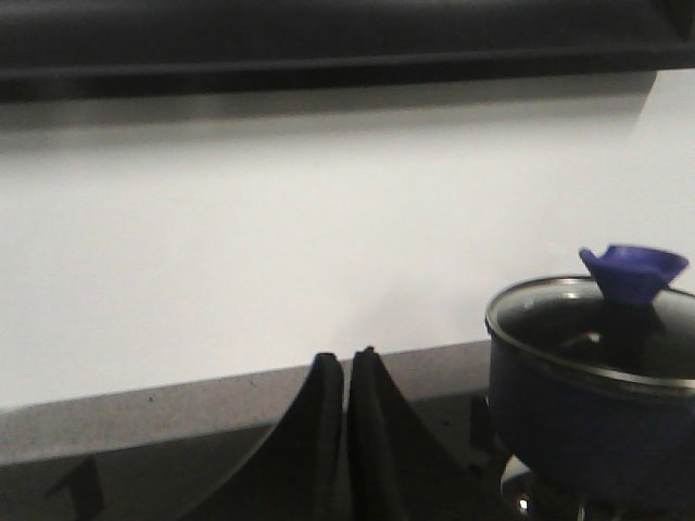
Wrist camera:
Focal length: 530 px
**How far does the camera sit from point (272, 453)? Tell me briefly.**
It's about 7.4 centimetres away.

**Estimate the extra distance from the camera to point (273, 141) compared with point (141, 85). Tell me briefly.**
That's about 10.0 centimetres.

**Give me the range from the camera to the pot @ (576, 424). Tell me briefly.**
Around 28.6 centimetres.

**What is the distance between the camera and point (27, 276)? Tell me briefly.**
Roughly 49.4 centimetres.

